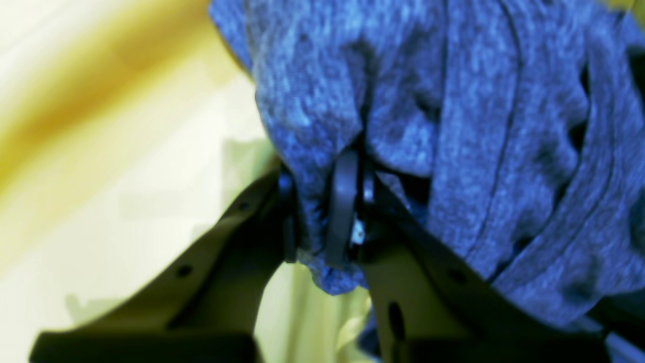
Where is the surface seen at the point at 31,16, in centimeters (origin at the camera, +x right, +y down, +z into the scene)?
(-8.9, -5.0, 8.0)

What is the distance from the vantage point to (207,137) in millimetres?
101

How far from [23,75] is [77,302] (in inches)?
3.11

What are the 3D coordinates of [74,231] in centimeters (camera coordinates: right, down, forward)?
(-8.8, 1.6, 9.4)

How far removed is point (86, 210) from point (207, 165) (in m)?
0.043

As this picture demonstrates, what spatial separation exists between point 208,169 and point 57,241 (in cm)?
5.5

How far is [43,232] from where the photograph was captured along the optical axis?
0.091m

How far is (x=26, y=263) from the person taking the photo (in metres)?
0.091

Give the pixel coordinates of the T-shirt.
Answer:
(453, 126)

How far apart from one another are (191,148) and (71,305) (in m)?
0.072

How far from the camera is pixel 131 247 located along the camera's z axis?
0.331ft

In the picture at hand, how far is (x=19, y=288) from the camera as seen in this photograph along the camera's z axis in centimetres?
9.2

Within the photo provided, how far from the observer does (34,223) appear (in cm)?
9.0

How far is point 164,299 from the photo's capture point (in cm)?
5.4

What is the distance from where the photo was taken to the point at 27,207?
0.089 meters
